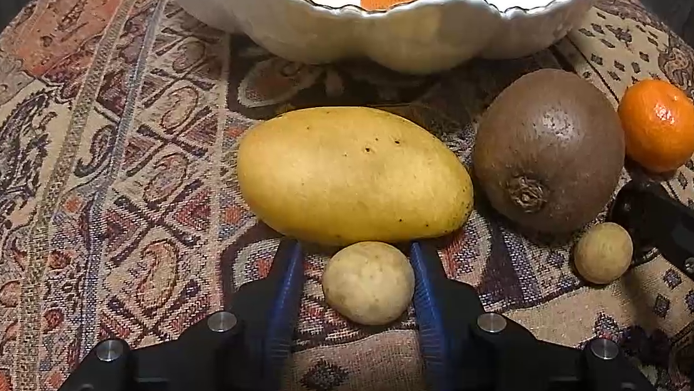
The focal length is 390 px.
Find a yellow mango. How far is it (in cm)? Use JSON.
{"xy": [355, 176], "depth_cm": 11.0}
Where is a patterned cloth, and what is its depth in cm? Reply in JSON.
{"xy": [111, 166], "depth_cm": 14.3}
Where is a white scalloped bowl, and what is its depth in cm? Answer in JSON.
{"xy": [298, 29], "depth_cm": 12.6}
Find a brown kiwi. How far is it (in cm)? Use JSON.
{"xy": [549, 151], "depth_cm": 10.4}
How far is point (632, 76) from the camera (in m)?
0.19
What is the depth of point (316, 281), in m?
0.12
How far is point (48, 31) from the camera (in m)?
0.21
